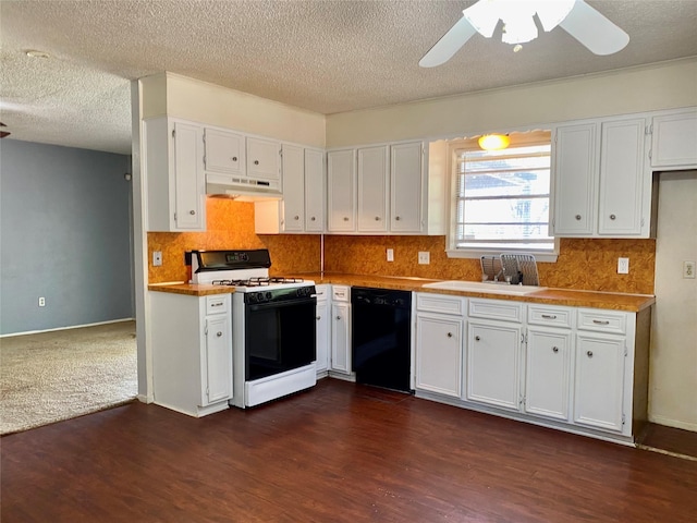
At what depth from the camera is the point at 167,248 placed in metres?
4.03

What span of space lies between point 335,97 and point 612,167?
2.21m

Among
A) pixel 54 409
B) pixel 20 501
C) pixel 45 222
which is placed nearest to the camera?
pixel 20 501

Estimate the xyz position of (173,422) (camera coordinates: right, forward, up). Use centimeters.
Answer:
(-121, 353, -111)

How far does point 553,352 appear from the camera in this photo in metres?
3.39

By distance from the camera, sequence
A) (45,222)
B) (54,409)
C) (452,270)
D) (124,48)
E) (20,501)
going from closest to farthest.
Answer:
(20,501) < (124,48) < (54,409) < (452,270) < (45,222)

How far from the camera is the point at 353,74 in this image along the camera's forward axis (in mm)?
3674

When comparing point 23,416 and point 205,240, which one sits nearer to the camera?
point 23,416

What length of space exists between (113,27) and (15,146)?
14.3 feet

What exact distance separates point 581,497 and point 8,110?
5.55 metres

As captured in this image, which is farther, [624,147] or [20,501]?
[624,147]

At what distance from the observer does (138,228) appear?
3.87m

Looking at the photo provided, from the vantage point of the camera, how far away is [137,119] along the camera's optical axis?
12.6 ft

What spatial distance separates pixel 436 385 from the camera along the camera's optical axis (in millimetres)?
3947

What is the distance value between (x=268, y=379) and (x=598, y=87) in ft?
10.5

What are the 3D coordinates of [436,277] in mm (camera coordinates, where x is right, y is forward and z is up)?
(793, 4605, -143)

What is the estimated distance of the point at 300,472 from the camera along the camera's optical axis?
2805 mm

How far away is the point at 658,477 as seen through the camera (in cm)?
278

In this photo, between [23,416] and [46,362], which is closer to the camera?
[23,416]

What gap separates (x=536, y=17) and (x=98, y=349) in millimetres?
5267

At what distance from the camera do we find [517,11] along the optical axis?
6.15 ft

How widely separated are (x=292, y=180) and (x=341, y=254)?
1.03m

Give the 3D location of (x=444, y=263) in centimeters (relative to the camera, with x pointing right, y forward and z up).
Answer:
(86, 456, -1)
